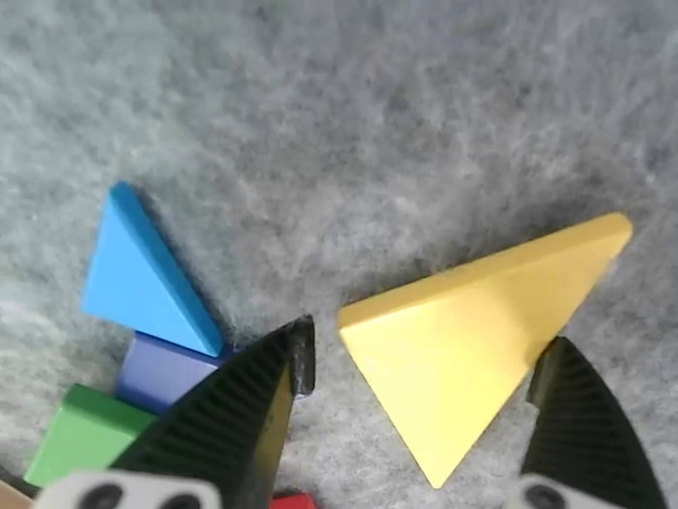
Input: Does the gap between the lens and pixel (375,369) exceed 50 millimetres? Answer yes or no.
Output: Yes.
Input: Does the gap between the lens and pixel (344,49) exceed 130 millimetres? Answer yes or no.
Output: No.
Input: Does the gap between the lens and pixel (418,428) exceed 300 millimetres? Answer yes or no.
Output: No.
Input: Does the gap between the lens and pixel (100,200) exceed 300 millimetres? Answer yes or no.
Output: No.
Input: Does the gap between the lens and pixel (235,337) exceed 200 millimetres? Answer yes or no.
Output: No.
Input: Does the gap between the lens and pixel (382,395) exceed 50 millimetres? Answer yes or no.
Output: Yes.
